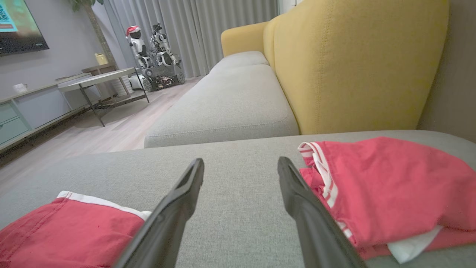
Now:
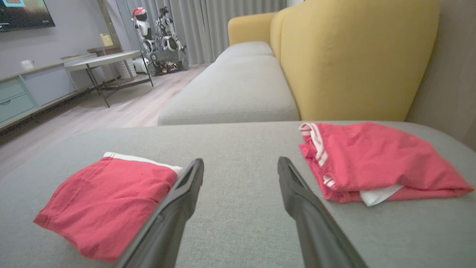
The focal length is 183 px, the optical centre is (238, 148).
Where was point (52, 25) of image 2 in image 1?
[46, 48]
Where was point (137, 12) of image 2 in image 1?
[130, 30]
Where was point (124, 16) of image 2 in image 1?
[118, 35]
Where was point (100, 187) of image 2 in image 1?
[44, 247]
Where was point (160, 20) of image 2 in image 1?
[154, 36]
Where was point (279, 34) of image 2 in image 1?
[272, 43]
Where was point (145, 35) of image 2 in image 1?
[139, 52]
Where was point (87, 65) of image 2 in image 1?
[79, 85]
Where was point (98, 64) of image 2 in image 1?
[91, 83]
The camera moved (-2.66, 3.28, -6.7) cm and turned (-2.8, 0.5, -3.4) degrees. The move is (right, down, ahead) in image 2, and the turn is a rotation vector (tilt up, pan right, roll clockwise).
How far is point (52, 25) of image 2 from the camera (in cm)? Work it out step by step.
Same point in image 1: (46, 48)
Lens distortion: too large to triangulate
Estimated depth ≈ 205.1 cm
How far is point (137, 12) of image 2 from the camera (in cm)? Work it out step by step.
Same point in image 1: (130, 30)
Lens distortion: small
Without the rotation = (130, 30) rotated by (2.8, -0.5, 3.4) degrees = (132, 10)
Shift in x = 132 - 137 = -5 px, too small to triangulate
Estimated depth ≈ 297.3 cm
